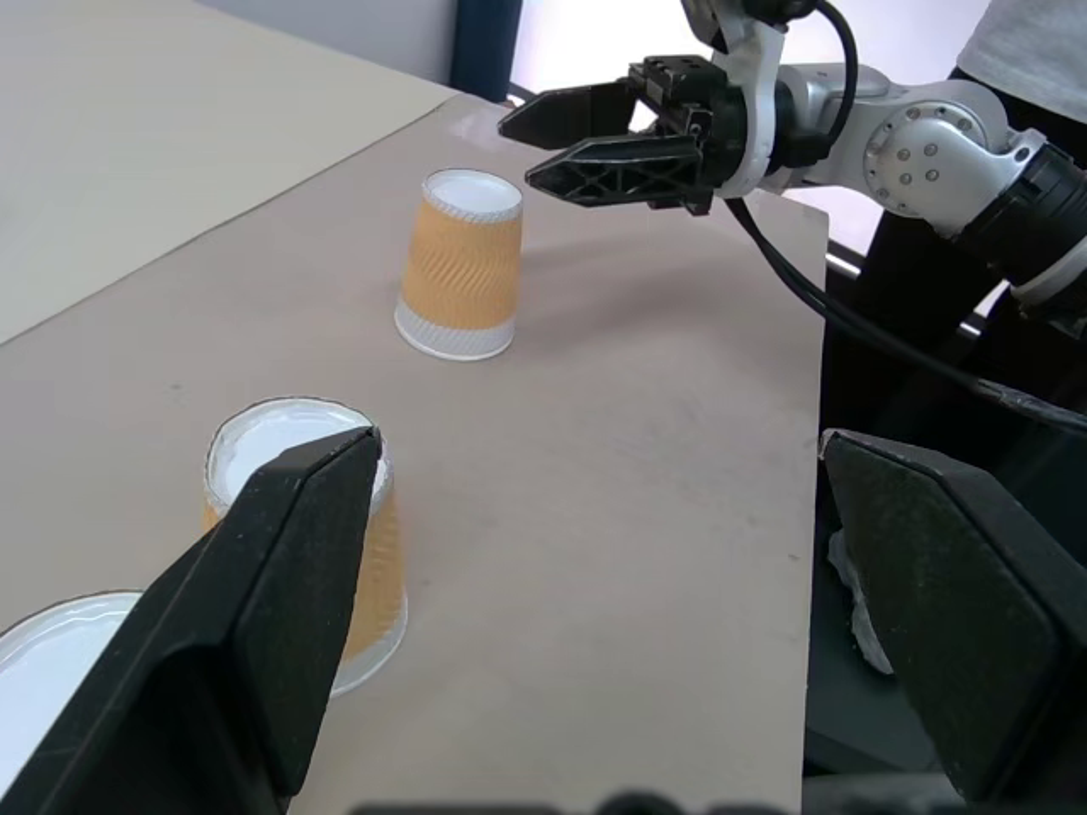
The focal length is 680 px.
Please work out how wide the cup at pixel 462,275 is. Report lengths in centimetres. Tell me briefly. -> The true width of the cup at pixel 462,275 is 6.0 cm.
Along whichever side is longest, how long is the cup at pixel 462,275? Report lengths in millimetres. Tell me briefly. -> At its longest, the cup at pixel 462,275 measures roughly 99 mm.
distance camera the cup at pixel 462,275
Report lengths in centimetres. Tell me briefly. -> The cup at pixel 462,275 is at a depth of 35.6 cm.
